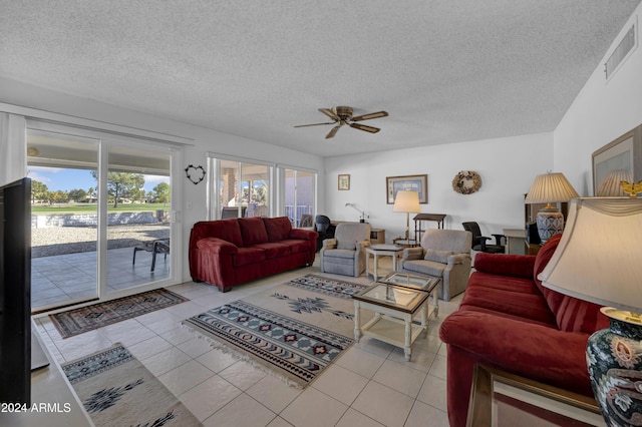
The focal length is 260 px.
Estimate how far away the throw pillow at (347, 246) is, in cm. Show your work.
Opposite edges: (337, 244), (356, 246)
Physical size ≈ 34.9 cm
Size in the image = √((356 − 337)² + (246 − 244)²) = 19 px
Depth = focal length × physical size ÷ size in the image = 260 × 34.9 ÷ 19 = 477.6 cm
